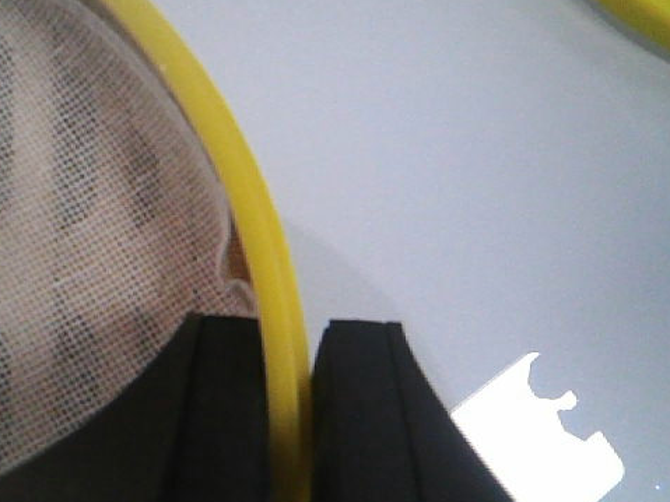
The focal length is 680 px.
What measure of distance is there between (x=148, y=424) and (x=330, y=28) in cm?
20.0

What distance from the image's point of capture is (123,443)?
77 millimetres

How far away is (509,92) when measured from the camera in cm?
25.9

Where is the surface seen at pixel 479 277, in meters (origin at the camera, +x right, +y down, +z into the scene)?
(0.050, 0.009, 0.245)

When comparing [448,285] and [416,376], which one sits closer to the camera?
[416,376]

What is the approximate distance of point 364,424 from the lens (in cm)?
8.7

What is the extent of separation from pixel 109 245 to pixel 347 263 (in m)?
0.111

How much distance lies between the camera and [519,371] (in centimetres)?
24.2

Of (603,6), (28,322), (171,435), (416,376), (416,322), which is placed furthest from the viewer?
(603,6)

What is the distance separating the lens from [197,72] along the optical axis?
0.105 meters

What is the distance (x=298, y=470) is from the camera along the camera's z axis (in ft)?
0.325

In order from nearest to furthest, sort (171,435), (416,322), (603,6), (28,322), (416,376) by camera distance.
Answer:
(171,435)
(416,376)
(28,322)
(416,322)
(603,6)

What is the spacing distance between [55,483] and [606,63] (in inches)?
10.12

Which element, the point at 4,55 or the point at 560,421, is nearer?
the point at 4,55

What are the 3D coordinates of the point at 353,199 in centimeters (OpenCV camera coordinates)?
(0.6, -1.8, 24.2)

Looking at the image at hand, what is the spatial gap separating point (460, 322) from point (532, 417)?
3.9 centimetres

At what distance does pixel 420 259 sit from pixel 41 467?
182 mm

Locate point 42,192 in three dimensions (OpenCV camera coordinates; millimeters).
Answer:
(-60, -12, 139)

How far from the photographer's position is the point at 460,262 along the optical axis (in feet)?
0.802

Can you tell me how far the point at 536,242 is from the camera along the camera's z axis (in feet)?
0.822

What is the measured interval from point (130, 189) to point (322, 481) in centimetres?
8.2

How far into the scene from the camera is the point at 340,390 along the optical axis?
3.70 inches

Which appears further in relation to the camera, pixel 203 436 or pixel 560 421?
pixel 560 421
